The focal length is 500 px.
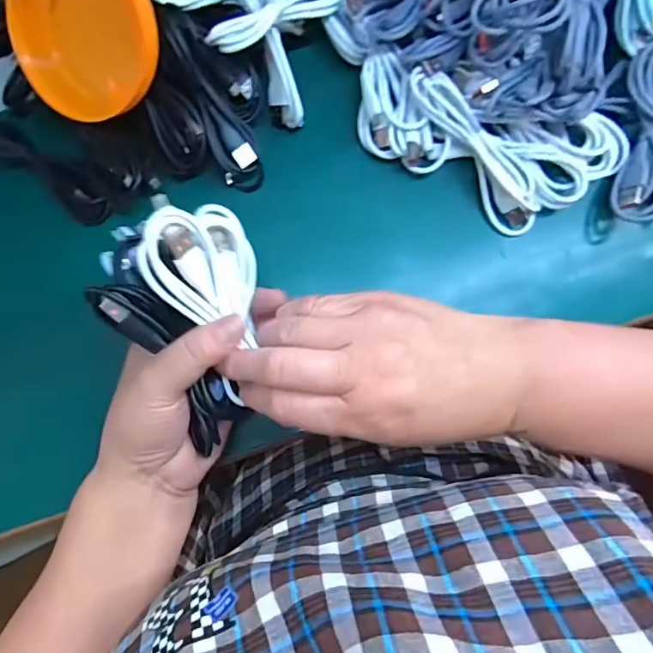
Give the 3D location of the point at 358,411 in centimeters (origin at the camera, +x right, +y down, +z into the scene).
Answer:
(1.4, 4.0, 23.2)

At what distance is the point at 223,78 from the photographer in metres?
0.345

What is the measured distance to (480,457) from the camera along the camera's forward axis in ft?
1.165

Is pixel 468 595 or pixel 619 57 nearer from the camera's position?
pixel 468 595

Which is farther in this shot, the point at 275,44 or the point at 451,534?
the point at 275,44

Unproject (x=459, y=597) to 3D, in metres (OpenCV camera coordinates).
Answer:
(0.050, 0.103, 0.189)

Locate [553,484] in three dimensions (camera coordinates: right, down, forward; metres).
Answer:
(0.103, 0.073, 0.237)

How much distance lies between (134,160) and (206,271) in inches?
5.79

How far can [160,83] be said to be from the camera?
0.335 meters

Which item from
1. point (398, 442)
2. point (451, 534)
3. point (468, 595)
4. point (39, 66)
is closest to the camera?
point (468, 595)

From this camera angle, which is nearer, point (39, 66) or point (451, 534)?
point (451, 534)

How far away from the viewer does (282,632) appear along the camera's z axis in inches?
7.47

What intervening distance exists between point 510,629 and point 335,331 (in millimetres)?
135

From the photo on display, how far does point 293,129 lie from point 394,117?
0.227 ft

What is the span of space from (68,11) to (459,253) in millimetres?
303

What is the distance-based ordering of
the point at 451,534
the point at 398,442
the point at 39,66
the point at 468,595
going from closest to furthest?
the point at 468,595, the point at 451,534, the point at 398,442, the point at 39,66

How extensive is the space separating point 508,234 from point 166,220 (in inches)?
9.43

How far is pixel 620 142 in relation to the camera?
14.30 inches

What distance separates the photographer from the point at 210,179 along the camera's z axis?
0.358 metres

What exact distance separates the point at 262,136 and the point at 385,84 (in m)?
0.091

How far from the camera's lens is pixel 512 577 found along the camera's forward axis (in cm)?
19.3

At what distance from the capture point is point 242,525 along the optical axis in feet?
1.208

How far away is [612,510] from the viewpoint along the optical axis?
0.216m
